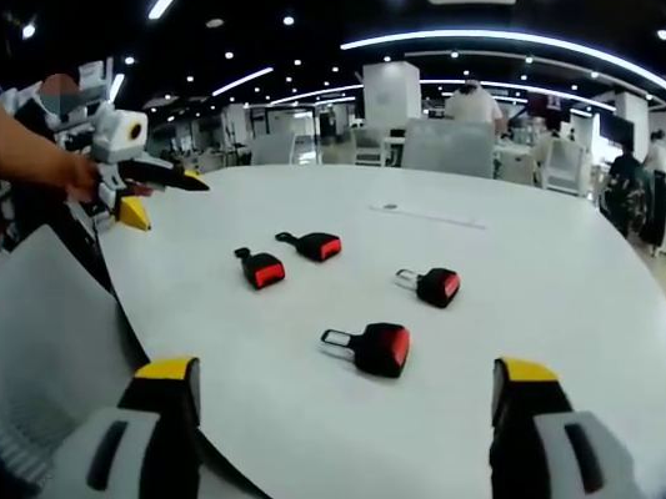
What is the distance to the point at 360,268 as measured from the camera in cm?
39.7

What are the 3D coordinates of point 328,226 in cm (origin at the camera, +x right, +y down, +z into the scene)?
(-1.1, -5.0, 56.5)

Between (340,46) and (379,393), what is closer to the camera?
(379,393)

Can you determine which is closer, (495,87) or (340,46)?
(340,46)

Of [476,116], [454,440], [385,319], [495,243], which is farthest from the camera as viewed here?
[476,116]

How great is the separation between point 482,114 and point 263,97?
5.57 metres

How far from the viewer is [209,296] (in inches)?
13.87

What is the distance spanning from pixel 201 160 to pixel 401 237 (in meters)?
6.16

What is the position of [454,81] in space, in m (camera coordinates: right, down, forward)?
(2.907, -4.018, 4.863)

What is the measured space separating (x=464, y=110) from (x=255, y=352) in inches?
101.68

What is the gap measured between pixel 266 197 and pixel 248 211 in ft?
0.47

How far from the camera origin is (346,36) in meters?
3.55

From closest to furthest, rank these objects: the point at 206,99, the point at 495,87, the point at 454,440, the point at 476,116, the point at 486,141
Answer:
the point at 454,440
the point at 486,141
the point at 476,116
the point at 495,87
the point at 206,99

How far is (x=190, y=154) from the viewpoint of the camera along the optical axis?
5359 mm

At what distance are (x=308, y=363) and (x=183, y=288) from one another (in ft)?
0.85

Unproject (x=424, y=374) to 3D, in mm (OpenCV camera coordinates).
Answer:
(84, 117, 214)

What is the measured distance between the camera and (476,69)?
4.28 metres

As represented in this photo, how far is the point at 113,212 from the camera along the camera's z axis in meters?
0.23

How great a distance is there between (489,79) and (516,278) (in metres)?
6.53

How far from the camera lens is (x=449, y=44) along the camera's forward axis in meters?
3.39

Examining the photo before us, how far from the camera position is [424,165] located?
1.11 metres

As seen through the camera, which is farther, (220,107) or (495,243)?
(220,107)

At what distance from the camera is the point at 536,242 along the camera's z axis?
0.42m
